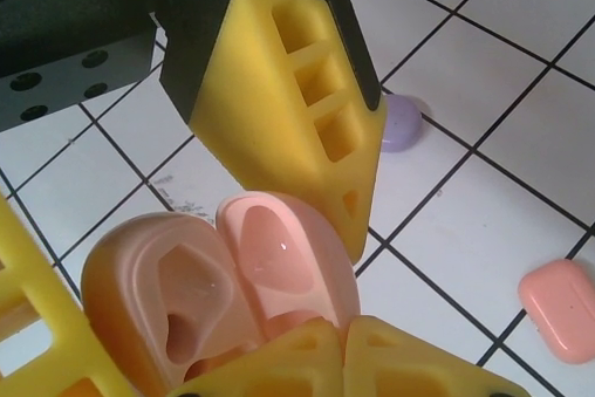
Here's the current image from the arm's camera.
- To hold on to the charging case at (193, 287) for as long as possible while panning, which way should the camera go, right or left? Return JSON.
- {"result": "left"}
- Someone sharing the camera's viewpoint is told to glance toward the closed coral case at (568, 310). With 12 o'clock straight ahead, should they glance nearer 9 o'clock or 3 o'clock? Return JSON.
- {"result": "3 o'clock"}
